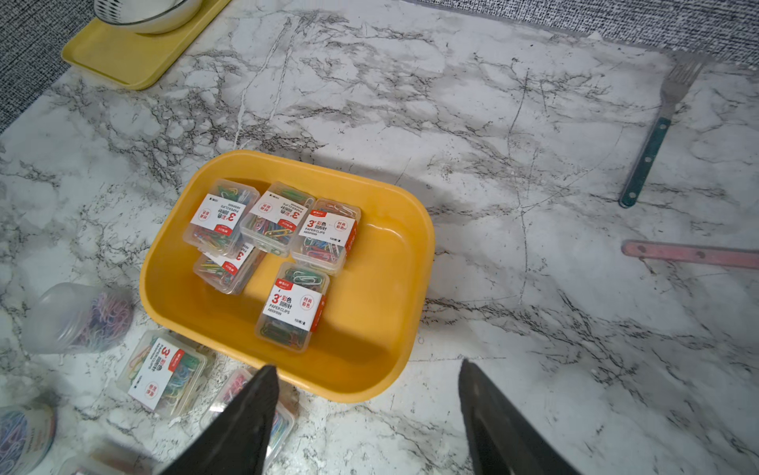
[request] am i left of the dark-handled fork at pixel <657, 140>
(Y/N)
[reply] Y
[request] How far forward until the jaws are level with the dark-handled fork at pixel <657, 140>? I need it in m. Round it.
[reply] 0.24 metres
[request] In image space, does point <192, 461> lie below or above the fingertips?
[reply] below
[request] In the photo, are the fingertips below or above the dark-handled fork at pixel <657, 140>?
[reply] below
